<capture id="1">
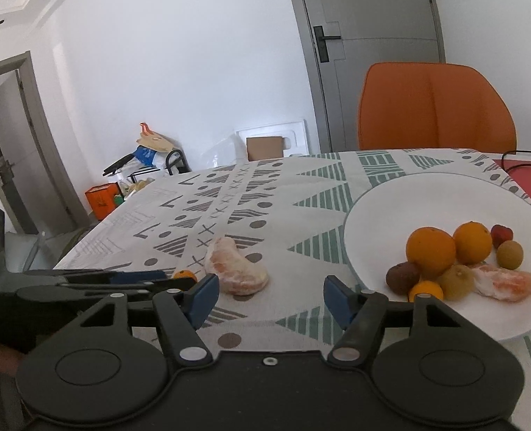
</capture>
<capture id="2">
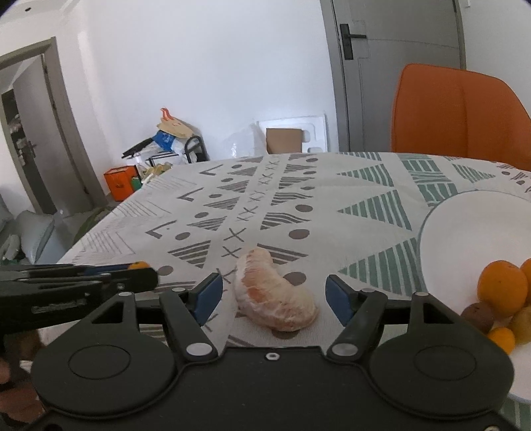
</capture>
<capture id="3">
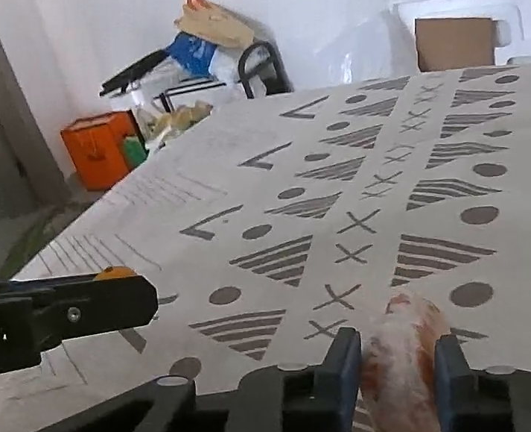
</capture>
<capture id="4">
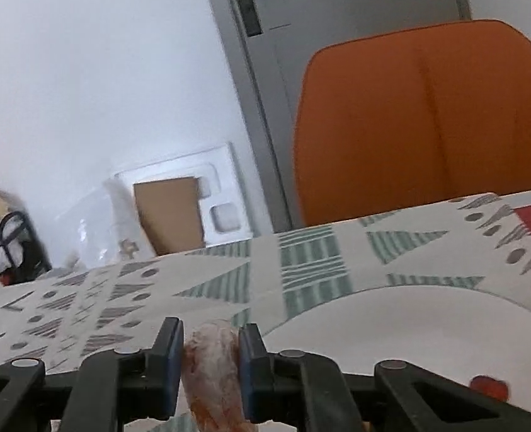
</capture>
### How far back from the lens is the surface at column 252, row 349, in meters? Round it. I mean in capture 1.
0.17 m.

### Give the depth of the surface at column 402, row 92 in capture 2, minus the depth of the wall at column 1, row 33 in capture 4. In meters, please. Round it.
-1.05 m.

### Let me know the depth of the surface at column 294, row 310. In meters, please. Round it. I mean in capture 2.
0.16 m.

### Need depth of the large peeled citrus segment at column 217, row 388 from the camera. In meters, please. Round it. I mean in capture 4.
0.12 m.

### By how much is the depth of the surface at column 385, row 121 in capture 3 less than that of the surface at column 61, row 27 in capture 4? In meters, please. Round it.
1.12 m.

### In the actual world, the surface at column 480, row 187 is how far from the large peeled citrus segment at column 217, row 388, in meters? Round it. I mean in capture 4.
0.67 m.

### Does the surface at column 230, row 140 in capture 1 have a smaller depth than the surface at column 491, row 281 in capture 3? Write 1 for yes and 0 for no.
0

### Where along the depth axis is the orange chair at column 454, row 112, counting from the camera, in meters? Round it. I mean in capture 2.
0.47 m.

